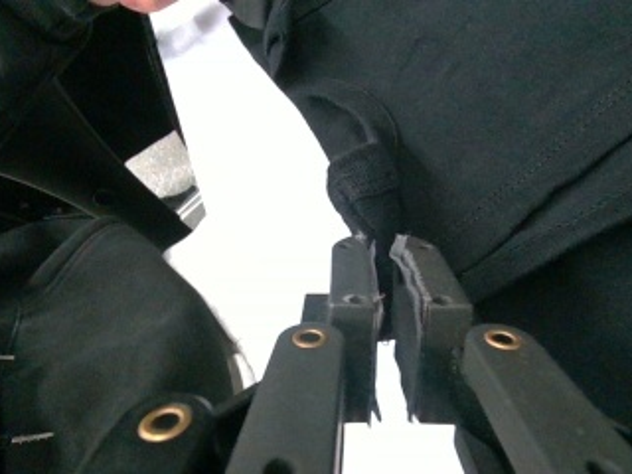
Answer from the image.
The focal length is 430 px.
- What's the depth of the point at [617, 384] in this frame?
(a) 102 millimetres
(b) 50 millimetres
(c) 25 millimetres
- a
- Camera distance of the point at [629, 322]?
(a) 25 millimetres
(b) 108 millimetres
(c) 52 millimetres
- b
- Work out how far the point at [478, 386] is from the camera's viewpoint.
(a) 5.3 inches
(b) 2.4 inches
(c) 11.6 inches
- b
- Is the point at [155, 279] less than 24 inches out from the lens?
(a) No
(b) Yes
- b
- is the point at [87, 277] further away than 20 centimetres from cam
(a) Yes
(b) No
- a
